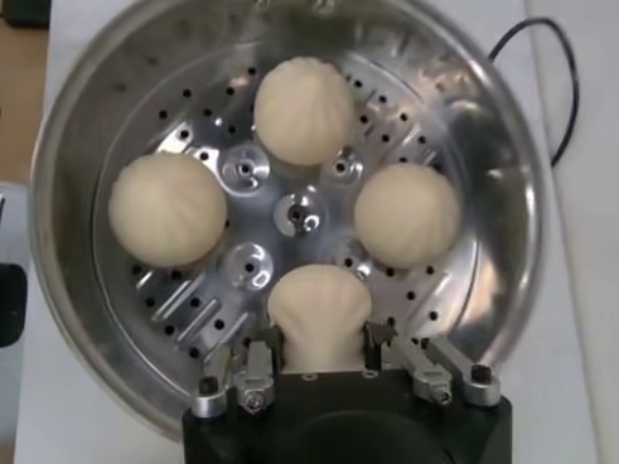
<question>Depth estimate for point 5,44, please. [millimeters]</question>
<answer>Maybe 1196 mm.</answer>
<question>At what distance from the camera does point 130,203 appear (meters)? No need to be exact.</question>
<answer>0.26 m from the camera.</answer>
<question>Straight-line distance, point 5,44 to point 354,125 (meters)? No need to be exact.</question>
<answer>Roughly 1.36 m in a straight line.</answer>
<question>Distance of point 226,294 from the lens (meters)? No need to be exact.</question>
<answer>Looks like 0.29 m.</answer>
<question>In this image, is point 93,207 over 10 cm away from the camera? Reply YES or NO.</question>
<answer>YES</answer>
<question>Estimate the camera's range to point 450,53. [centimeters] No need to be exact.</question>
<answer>About 27 cm.</answer>
